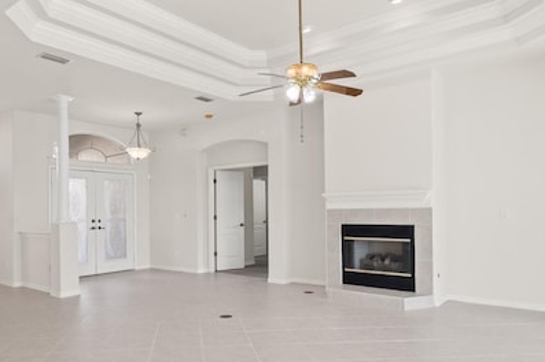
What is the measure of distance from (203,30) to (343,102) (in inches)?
88.1

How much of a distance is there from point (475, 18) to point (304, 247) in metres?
3.90

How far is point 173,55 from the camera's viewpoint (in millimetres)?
5267

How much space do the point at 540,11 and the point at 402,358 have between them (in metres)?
3.51

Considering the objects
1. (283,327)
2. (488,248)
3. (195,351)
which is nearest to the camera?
(195,351)

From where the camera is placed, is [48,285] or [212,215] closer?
[48,285]

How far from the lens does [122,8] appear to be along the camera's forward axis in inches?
168

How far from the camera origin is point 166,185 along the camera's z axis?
8930 mm

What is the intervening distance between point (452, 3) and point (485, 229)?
2730 mm

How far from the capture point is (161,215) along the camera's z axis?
8972 millimetres

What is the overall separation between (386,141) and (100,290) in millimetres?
4712

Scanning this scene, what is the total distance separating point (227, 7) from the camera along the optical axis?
4.52m

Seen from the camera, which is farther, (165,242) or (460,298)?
(165,242)

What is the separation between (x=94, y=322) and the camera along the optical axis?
14.9 ft

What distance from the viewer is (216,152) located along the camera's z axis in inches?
337

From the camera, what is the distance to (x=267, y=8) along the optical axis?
15.1 feet

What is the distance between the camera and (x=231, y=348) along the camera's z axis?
151 inches

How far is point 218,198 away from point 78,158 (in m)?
2.84

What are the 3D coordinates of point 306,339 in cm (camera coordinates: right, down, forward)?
(31, 152, 419)

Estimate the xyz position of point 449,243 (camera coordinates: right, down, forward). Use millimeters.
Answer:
(2249, 826, 6017)

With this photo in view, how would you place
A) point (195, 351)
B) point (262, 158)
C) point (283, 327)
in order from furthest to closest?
point (262, 158), point (283, 327), point (195, 351)

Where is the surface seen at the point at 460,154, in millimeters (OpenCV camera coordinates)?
(2334, -323, 5966)

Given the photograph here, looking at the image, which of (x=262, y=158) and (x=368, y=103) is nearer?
(x=368, y=103)
